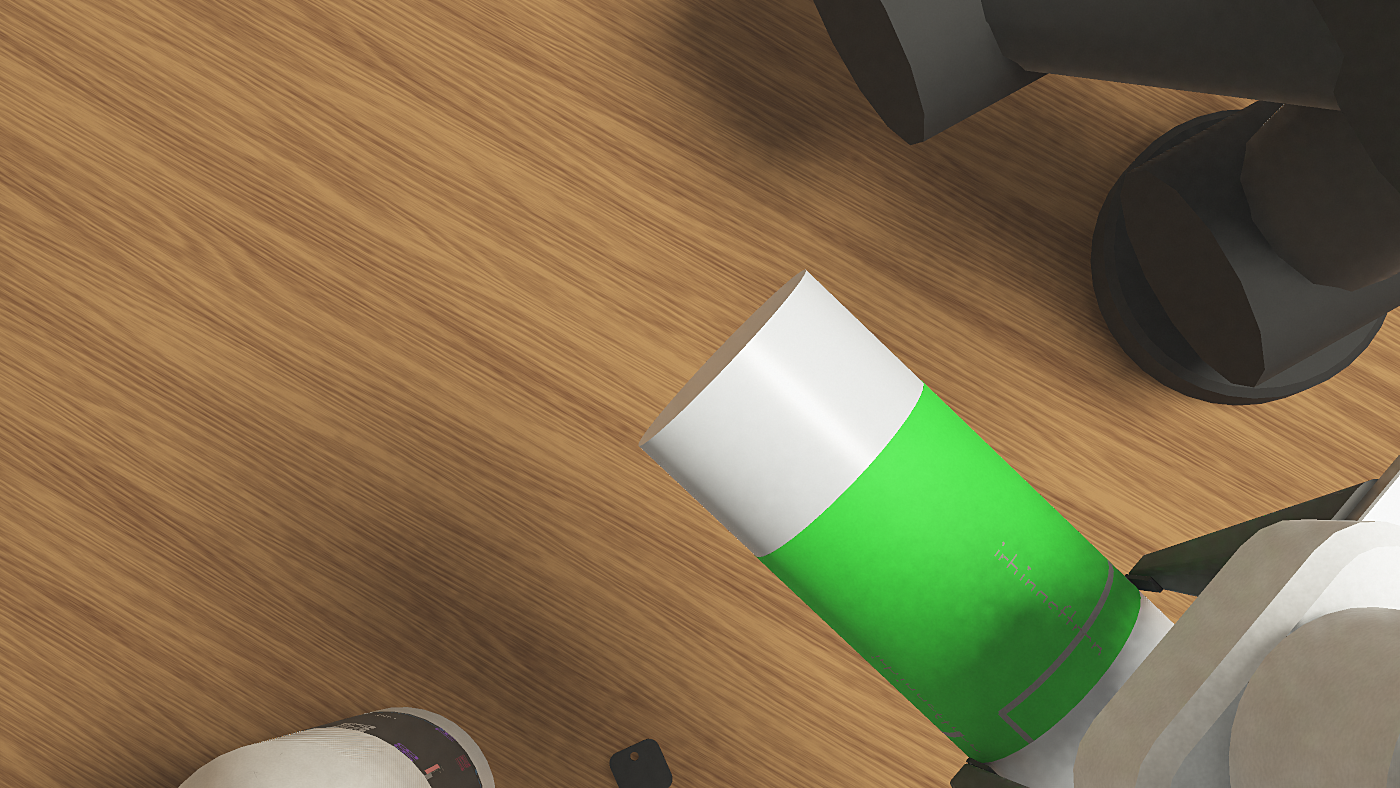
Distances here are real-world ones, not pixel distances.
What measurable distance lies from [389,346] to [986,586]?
0.474 m

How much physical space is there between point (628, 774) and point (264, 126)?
1.150 ft

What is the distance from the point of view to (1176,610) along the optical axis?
816 millimetres

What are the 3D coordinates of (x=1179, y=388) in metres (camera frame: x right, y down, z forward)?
(0.221, -0.003, 0.817)

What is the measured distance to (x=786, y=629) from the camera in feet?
2.675

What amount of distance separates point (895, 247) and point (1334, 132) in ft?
0.911

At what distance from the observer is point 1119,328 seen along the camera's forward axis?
2.664 feet

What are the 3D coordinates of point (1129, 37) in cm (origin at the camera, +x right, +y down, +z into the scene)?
(14.1, -11.7, 58.1)

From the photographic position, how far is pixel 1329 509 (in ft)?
1.162

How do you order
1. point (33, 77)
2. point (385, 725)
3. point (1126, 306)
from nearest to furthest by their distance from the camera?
point (385, 725) < point (1126, 306) < point (33, 77)

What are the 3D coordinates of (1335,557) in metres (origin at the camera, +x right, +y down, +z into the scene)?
(0.109, 0.028, 0.305)

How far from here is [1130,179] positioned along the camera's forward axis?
73.4 cm

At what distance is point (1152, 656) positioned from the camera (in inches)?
12.92

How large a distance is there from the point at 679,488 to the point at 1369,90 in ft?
1.295

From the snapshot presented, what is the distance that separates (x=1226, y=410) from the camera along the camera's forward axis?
2.714 feet

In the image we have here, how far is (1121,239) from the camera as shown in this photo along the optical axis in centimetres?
80.2

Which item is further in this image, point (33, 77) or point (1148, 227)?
point (33, 77)

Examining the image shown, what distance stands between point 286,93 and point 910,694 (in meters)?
0.530

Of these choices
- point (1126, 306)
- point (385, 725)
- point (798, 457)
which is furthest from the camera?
point (1126, 306)

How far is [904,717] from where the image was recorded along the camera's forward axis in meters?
0.810

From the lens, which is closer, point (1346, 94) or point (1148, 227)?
point (1346, 94)

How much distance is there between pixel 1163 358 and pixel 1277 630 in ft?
1.673
